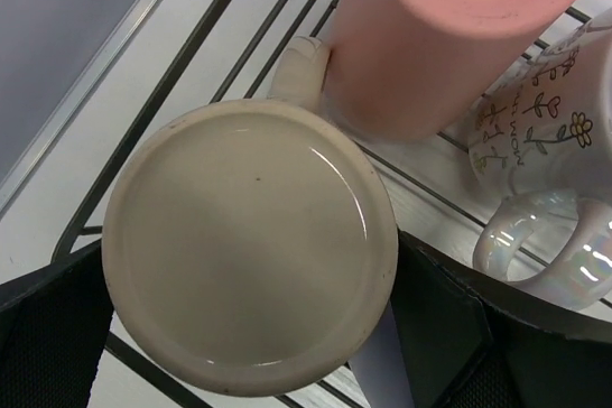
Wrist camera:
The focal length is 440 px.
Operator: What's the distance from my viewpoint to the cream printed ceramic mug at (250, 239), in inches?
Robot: About 4.2 inches.
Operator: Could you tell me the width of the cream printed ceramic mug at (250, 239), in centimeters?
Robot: About 7.2 centimeters.
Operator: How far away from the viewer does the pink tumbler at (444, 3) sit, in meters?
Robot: About 0.117 meters.
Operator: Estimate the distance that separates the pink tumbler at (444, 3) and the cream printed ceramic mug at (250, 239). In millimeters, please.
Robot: About 81 millimeters.
